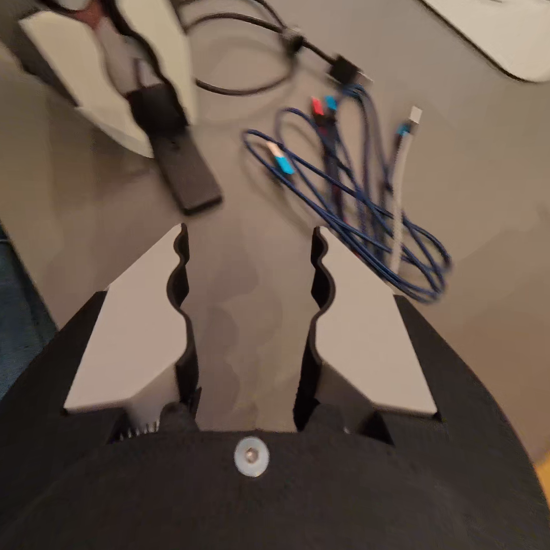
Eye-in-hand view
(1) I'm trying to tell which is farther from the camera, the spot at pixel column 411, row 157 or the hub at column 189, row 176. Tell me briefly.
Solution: The farther one is the spot at pixel column 411, row 157.
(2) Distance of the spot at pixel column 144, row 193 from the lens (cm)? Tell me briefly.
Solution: That's 20.2 centimeters.
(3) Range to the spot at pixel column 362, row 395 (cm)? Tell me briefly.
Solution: Depth: 6.7 centimeters.
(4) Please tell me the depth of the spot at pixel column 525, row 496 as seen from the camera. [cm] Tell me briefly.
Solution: 5.5 centimeters.
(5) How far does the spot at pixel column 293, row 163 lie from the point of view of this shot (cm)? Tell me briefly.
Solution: I'd say 20.9 centimeters.
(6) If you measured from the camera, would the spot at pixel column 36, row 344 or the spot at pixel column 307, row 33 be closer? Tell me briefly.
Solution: I'd say the spot at pixel column 36, row 344.
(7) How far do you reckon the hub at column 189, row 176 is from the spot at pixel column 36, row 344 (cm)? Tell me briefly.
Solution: I get 17.8 centimeters.
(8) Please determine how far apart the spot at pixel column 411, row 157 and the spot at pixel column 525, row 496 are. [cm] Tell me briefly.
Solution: I get 23.3 centimeters.
